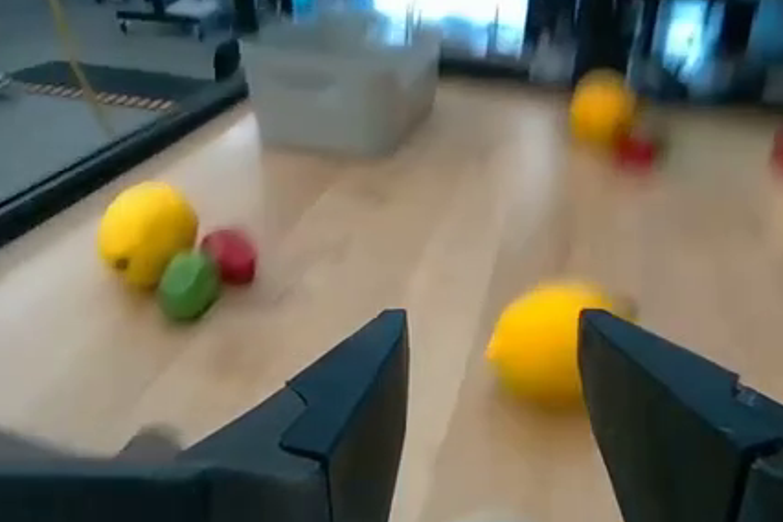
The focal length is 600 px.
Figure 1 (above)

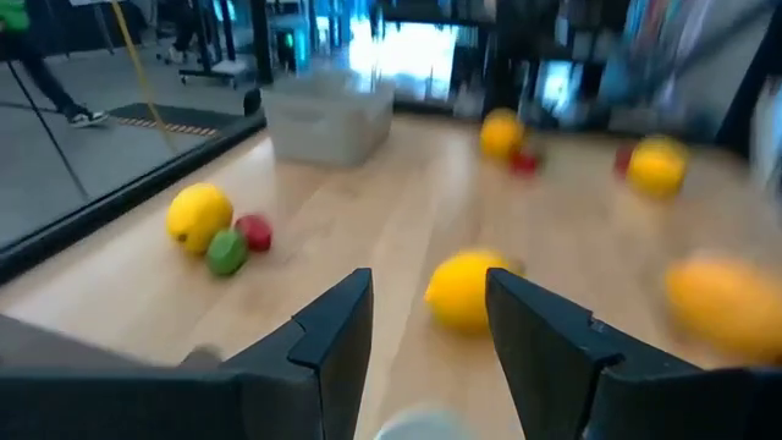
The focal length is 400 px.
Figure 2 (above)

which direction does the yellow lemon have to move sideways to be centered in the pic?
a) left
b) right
b
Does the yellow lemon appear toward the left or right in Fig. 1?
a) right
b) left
b
